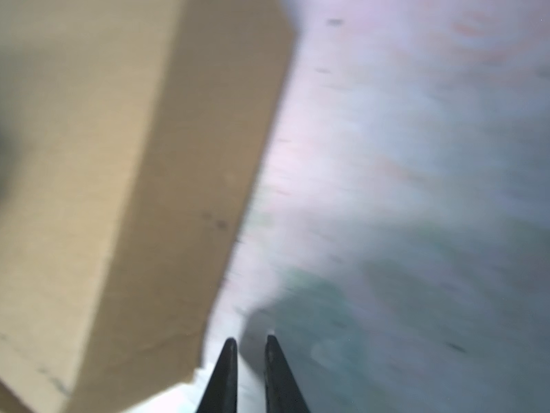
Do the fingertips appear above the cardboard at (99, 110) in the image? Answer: no
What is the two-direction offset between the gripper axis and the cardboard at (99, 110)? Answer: left: 39 millimeters / up: 83 millimeters
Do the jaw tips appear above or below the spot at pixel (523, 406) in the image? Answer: above
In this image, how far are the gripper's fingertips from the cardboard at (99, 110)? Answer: approx 92 millimeters
